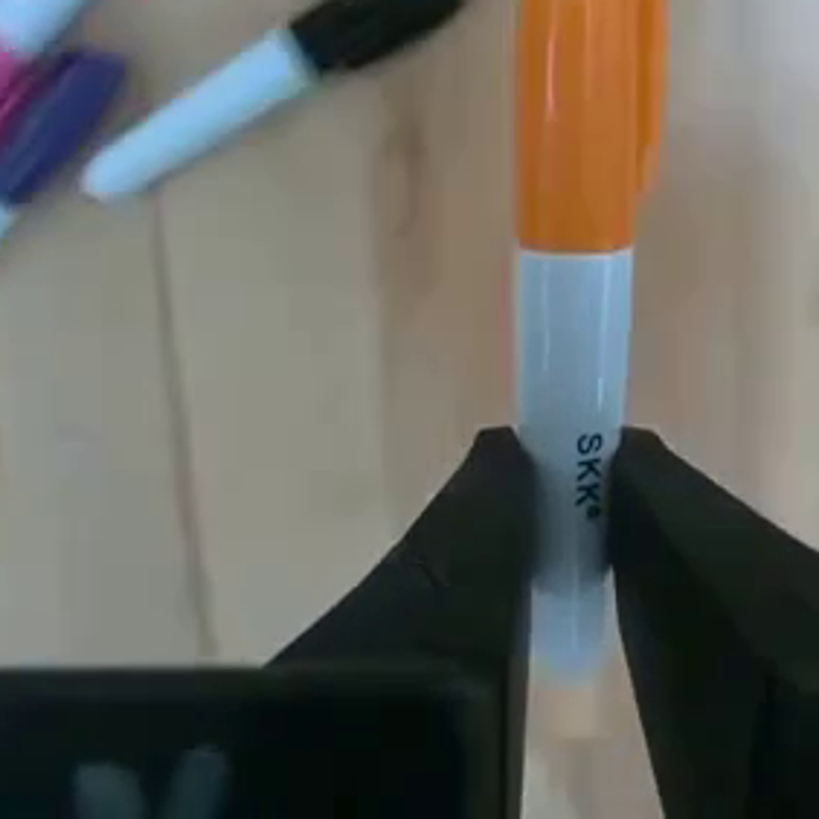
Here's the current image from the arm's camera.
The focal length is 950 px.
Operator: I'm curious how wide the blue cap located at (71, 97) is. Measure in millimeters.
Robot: 14 millimeters.
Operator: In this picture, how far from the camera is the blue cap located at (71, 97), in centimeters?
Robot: 18.0 centimeters.
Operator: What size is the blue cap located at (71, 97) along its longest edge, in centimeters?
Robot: 3.4 centimeters.
